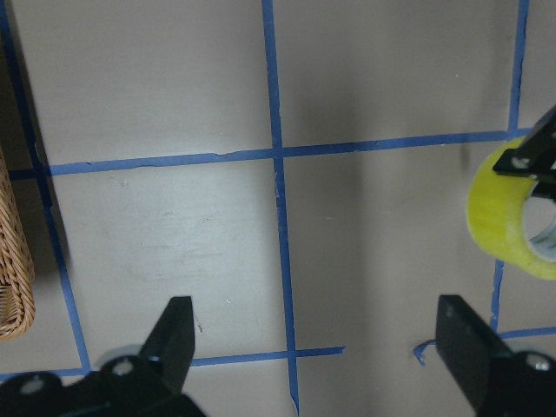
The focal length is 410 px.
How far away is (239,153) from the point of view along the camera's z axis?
403 millimetres

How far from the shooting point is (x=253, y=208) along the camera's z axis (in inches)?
16.54

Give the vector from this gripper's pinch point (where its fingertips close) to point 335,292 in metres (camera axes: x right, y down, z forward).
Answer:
(0.045, 0.056, 0.294)

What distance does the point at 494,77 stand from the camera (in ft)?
1.29

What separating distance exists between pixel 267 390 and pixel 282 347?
0.06 m

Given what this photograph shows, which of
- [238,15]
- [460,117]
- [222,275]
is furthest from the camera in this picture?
[222,275]

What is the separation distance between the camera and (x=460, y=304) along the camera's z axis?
0.13m

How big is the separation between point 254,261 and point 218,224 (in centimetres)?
5.6

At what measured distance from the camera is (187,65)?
0.38 m

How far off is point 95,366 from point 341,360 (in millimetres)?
286

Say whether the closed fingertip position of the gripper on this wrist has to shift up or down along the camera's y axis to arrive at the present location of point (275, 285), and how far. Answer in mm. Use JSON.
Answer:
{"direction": "down", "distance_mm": 47}

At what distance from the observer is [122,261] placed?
0.43m

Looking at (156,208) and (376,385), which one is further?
(376,385)

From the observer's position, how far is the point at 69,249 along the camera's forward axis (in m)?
0.42

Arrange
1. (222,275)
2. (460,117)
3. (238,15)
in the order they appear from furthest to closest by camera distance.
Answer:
1. (222,275)
2. (460,117)
3. (238,15)

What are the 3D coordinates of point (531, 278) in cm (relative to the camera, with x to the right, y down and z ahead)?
(27.8, 8.1, 45.8)

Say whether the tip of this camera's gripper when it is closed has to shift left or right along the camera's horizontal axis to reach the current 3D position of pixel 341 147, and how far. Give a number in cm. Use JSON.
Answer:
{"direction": "right", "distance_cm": 4.5}

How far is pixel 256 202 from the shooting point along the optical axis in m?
0.42

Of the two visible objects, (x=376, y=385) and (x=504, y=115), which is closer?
(x=504, y=115)

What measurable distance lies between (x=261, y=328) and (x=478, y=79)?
13.60 inches

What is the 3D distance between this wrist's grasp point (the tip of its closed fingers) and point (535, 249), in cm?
21.7

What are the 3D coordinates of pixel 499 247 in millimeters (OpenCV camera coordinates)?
(158, 29, 298)

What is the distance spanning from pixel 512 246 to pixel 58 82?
40.8 cm

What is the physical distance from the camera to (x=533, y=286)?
461 mm

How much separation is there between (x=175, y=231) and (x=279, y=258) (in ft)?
0.37

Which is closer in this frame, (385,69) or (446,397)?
(385,69)

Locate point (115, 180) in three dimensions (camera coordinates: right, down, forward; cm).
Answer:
(-17.0, -2.7, 40.5)
